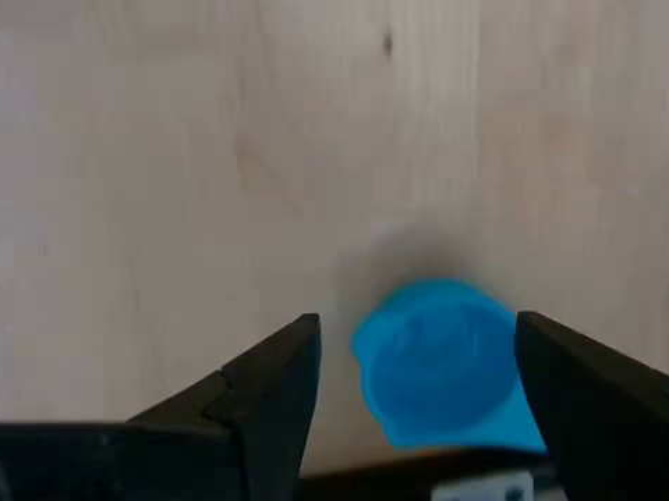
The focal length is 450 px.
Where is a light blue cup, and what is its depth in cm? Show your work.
Pixel: (434, 340)
Opposite edges: (422, 282), (459, 445)
Span in pixels = sqrt((459 - 422)^2 + (445 - 282)^2) = 167 px
Actual span: about 6.9 cm
Depth = focal length * actual span / span in pixels = 450 * 6.9 / 167 = 18.6 cm
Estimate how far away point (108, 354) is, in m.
0.181
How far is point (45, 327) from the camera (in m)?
0.173
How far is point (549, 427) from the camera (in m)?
0.088
